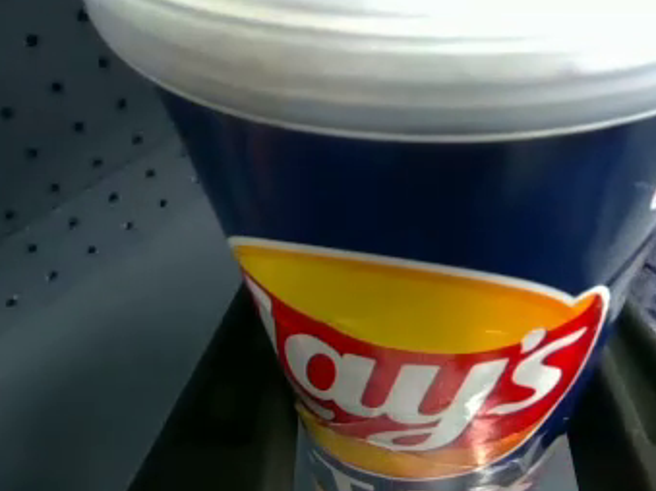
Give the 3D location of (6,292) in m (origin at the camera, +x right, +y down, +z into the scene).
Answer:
(-0.173, 0.026, 0.356)

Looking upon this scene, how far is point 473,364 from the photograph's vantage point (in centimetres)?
6.7

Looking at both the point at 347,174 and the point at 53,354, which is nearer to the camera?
the point at 347,174

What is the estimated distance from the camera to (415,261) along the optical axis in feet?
0.185

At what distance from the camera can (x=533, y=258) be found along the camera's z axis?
0.184ft

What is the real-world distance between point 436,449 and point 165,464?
34mm

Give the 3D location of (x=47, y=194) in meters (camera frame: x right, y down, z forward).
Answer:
(-0.150, -0.027, 0.354)

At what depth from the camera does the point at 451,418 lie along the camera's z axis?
75mm

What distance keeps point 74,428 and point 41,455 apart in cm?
1.9

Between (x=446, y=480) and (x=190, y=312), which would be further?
(x=190, y=312)

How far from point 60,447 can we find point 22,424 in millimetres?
27

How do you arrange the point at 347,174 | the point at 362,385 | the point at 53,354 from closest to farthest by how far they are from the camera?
1. the point at 347,174
2. the point at 362,385
3. the point at 53,354

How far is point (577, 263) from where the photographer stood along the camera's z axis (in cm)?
5.8

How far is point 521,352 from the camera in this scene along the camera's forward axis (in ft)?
0.218

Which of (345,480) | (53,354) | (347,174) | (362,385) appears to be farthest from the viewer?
(53,354)

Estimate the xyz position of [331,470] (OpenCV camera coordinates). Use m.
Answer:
(0.001, 0.035, 0.097)

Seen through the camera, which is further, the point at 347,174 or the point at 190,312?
the point at 190,312

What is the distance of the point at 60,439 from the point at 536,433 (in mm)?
293

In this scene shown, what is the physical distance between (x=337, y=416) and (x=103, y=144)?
1.041ft

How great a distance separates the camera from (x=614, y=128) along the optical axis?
4.7 cm

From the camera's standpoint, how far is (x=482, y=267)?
0.185 ft

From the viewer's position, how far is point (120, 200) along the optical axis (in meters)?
0.380
